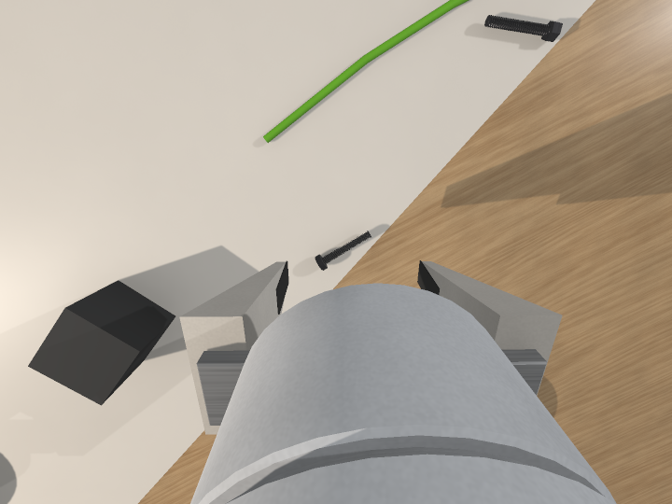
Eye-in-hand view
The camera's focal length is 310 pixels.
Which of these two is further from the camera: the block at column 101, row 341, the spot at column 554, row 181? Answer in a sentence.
Of the two, the block at column 101, row 341 and the spot at column 554, row 181, the farther is the spot at column 554, row 181.
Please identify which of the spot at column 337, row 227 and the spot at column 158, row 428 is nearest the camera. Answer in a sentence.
In the depth comparison of the spot at column 337, row 227 and the spot at column 158, row 428, the closer one is the spot at column 337, row 227.
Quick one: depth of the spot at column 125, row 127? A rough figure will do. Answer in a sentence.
The photo places the spot at column 125, row 127 at a depth of 193 millimeters.
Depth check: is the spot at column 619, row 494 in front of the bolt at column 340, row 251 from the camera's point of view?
no
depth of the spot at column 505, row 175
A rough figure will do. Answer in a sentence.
The distance between the lens and the spot at column 505, row 175 is 211 millimeters.
